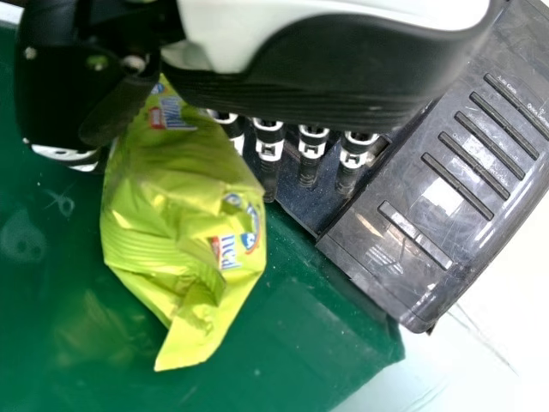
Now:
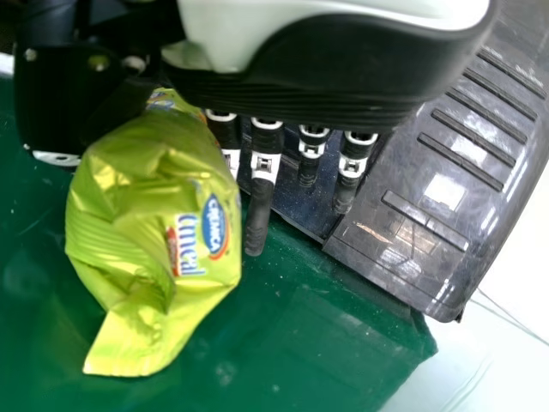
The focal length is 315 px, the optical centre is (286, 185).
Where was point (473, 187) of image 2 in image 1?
[465, 212]
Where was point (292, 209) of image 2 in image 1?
[292, 201]
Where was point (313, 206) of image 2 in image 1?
[313, 202]
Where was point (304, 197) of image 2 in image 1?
[306, 192]
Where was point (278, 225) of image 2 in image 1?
[277, 214]
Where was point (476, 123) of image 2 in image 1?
[479, 152]
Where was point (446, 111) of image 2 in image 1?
[453, 135]
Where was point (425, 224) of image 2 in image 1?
[414, 238]
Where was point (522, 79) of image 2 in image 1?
[532, 117]
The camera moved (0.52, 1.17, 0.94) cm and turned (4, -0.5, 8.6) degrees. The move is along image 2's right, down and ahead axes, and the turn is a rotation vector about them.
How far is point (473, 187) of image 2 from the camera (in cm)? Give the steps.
Match in image 1: (465, 212)
Lens distortion: too large to triangulate
Depth by eye ≈ 18.0 cm
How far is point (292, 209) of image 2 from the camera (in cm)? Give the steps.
Match in image 1: (292, 201)
Lens distortion: small
Without the rotation = (292, 201) rotated by (-4, 0.5, -8.6) degrees = (299, 222)
Disparity in y = 222 − 209 = 13 px
Pixels from centre = 222 − 185 = 37 px
Depth = (focal length × move down − pixels from centre × move ahead) ÷ disparity = (315 × 1.17 − 37 × 0.94) ÷ 13 = (368.55 − 34.78) ÷ 13 = 333.77 ÷ 13 = 25.7 cm
